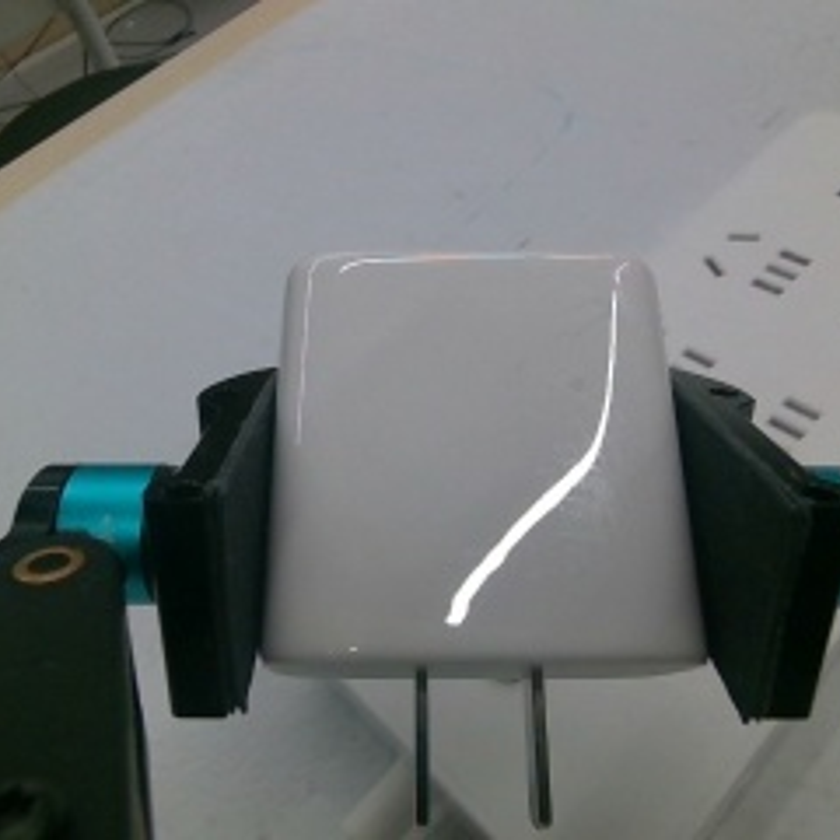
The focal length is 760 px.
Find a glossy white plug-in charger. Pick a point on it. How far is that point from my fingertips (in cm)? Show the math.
Where the fingertips would meet: at (464, 470), depth: about 11.4 cm
Glossy white plug-in charger: at (484, 551), depth: about 7.2 cm
Ahead = object depth - fingertip depth = 7.2 - 11.4 = -4.2 cm
Right of the fingertips: about -0.2 cm
Down from the fingertips: about 0.5 cm
Total distance = sqrt(ahead^2 + right^2 + down^2) = sqrt((-4.2)^2 + (-0.2)^2 + 0.5^2) = 4.2 cm
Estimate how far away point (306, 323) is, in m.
0.082
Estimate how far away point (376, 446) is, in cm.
7.6
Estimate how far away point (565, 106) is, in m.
0.307
